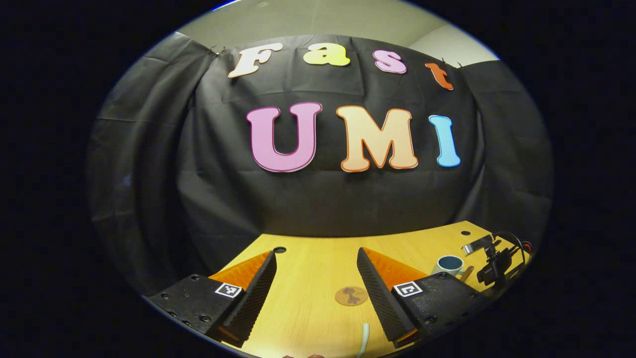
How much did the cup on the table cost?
Can't tell from the photo.

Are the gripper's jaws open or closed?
The jaws are open, with a gap between them.

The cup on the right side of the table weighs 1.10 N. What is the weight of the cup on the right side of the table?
1.10 N

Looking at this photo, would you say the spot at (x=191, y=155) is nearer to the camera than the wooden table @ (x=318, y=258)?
no

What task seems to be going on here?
It isn't clear, but the gripper seems to be held over a table, perhaps about to pick something up.

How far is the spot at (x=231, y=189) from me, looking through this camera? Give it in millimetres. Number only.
608

